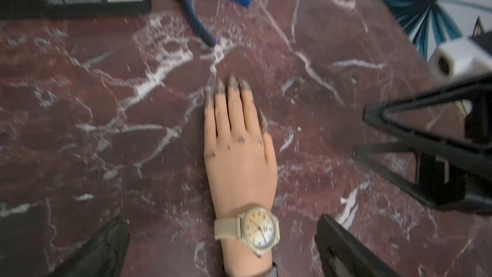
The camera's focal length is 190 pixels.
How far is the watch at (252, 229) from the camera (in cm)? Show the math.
True span: about 5.0 cm
Edge pixels: (225, 218), (279, 240)
Span in pixels = sqrt((279 - 225)^2 + (240 - 218)^2) = 58 px
Depth = focal length * true span / span in pixels = 190 * 5.0 / 58 = 16.4 cm
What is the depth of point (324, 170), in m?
0.264
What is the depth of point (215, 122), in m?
0.229
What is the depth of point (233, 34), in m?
0.313
